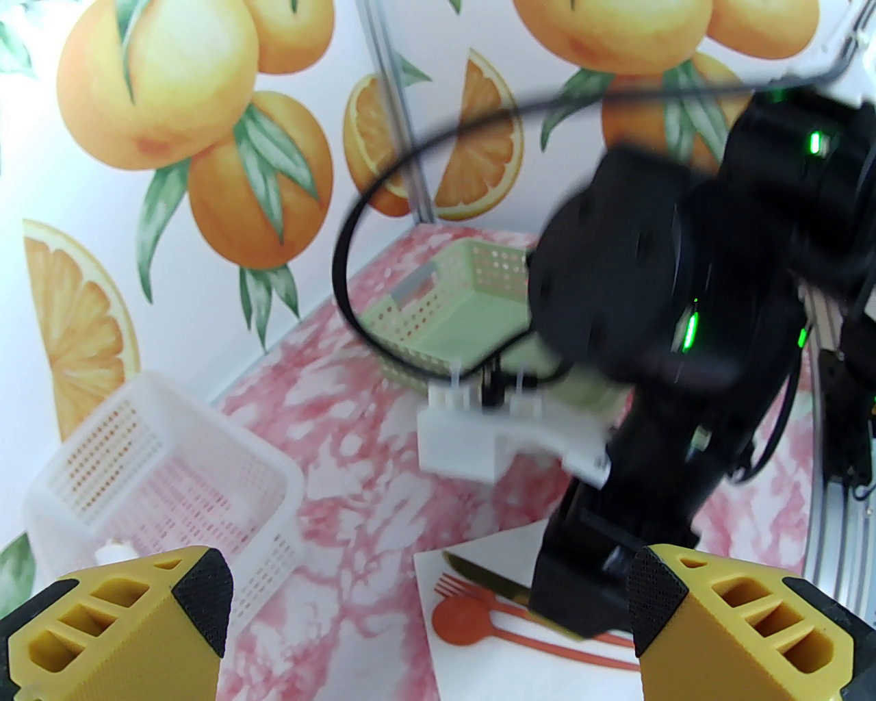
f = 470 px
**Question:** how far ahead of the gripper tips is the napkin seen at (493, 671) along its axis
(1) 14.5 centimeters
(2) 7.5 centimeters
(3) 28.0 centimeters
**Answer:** 2

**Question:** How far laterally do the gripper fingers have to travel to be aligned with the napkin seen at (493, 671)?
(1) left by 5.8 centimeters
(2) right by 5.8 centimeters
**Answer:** 2

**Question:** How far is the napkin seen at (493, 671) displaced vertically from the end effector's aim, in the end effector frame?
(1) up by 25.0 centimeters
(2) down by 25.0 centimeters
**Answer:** 2

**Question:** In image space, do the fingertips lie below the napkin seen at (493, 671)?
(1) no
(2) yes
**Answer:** 1

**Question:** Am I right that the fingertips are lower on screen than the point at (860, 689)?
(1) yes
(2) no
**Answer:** 2

